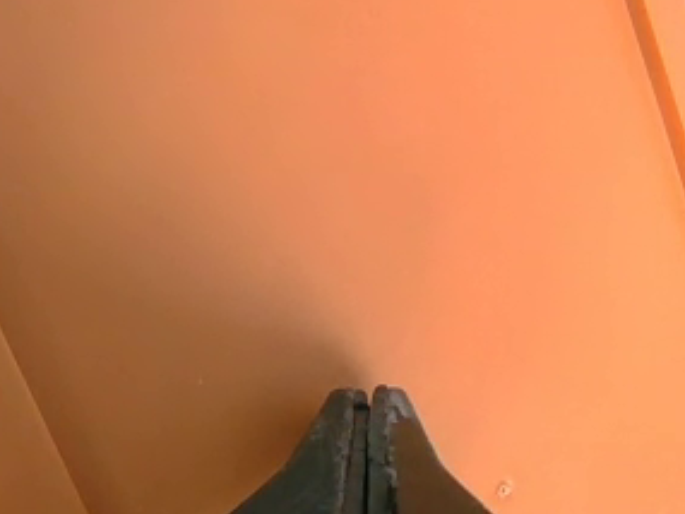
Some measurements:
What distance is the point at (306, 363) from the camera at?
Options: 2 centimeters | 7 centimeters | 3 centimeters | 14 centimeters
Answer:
14 centimeters
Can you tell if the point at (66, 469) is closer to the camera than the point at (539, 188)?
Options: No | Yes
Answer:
Yes
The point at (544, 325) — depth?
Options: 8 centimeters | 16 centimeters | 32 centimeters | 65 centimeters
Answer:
16 centimeters
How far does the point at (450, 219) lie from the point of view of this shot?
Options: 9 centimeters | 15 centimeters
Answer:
15 centimeters
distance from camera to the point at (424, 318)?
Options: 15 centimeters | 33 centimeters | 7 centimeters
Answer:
15 centimeters
